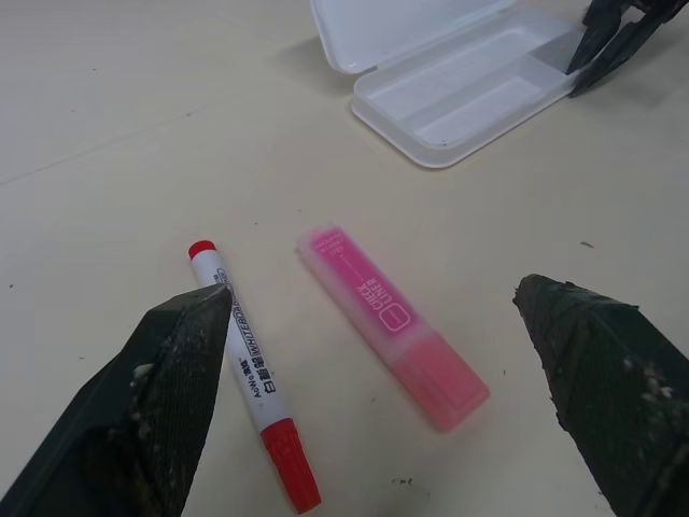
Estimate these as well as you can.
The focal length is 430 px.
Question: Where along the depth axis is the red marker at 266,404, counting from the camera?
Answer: about 165mm

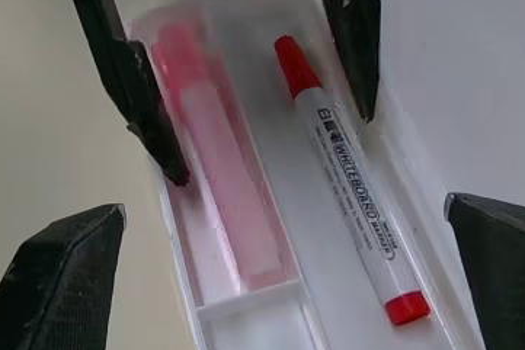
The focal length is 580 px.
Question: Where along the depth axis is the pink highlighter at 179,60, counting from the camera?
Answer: about 247mm

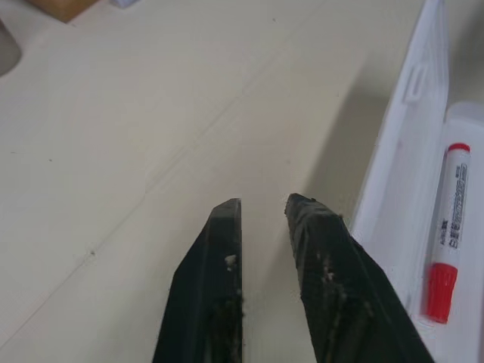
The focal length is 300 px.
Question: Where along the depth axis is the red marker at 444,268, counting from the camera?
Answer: about 170mm

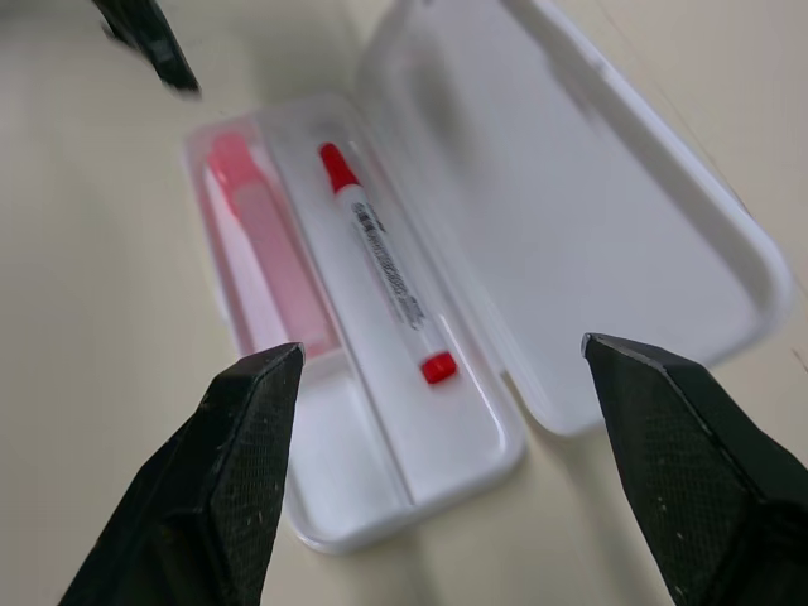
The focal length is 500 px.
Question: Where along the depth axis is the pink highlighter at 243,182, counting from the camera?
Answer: about 226mm

